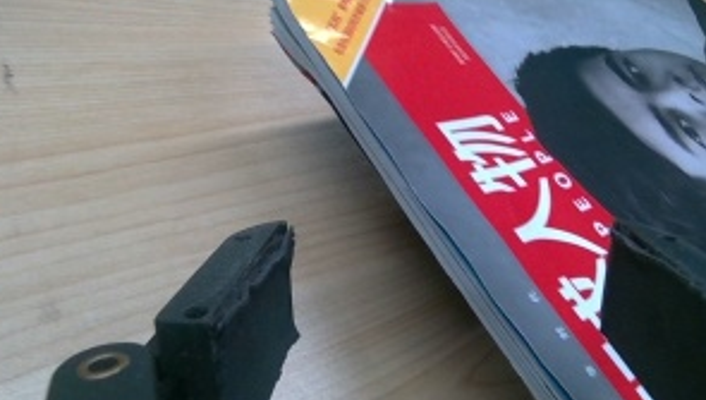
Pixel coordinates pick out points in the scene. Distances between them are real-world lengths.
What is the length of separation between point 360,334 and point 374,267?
29mm

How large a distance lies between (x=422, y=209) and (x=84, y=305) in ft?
0.354

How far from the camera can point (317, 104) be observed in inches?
9.57

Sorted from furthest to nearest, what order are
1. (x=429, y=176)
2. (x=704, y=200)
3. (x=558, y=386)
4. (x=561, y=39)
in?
(x=561, y=39) > (x=704, y=200) > (x=429, y=176) > (x=558, y=386)

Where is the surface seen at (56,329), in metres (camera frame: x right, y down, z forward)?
(-0.087, 0.038, 0.158)

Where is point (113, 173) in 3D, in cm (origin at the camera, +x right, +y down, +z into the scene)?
(-8.6, -0.9, 19.5)

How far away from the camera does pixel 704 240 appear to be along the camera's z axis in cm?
16.6

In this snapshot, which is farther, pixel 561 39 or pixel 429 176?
pixel 561 39

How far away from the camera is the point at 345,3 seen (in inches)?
7.34

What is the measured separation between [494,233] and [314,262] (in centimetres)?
7.5

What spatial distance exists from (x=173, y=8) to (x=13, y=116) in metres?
0.091

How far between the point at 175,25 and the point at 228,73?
0.036 meters

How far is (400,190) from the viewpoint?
0.146 metres

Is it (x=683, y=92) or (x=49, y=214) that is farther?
(x=683, y=92)

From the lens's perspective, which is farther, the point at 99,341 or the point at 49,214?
the point at 49,214

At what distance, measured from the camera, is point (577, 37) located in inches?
8.87

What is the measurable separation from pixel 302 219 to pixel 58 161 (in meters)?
0.088

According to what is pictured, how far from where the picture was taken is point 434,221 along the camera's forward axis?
0.138m

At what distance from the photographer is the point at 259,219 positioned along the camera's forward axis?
19.9cm

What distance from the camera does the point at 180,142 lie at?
0.693 ft

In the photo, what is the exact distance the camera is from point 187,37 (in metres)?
0.247

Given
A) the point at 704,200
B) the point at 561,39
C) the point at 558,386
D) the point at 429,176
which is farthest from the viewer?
the point at 561,39

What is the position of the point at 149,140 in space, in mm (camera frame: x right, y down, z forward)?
(-78, -23, 208)
